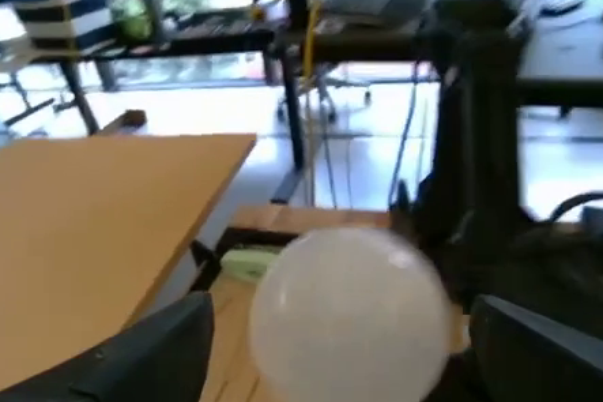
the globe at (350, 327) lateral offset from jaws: Right: 0.7 centimetres
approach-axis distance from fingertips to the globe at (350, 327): 1.8 centimetres
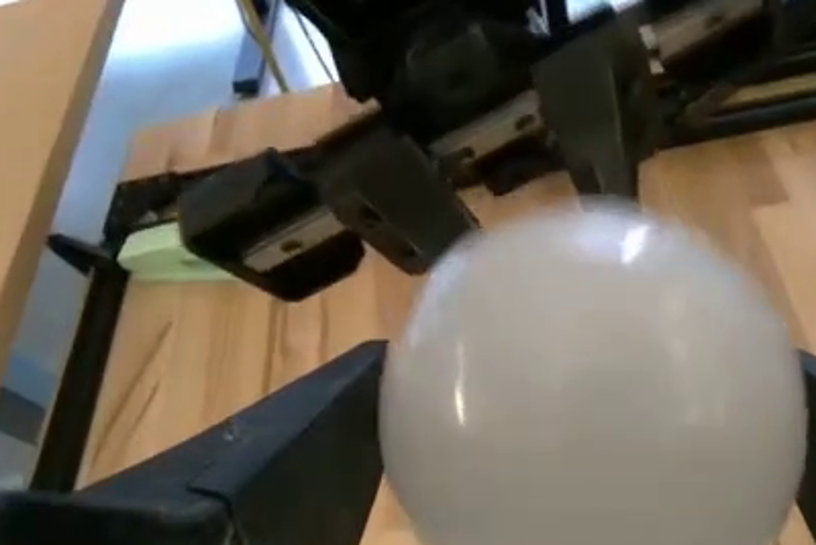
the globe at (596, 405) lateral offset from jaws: Right: 0.1 centimetres
